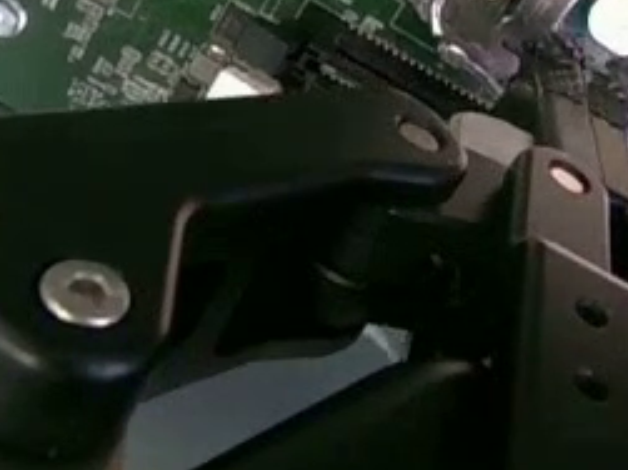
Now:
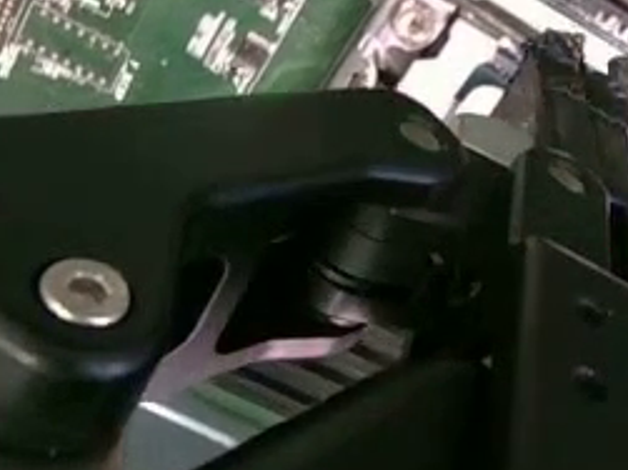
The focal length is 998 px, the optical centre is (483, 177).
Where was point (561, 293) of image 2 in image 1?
on the gripper
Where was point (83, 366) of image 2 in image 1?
on the gripper
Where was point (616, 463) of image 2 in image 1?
on the gripper
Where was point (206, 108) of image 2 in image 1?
on the gripper
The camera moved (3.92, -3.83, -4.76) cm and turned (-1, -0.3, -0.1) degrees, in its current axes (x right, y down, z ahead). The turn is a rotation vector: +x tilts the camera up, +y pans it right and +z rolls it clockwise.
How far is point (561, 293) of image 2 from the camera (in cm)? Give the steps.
Same point in image 1: it moves with the camera, so can't triangulate
Depth: about 9.2 cm
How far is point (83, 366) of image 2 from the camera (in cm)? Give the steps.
Same point in image 1: it moves with the camera, so can't triangulate
Depth: about 6.8 cm
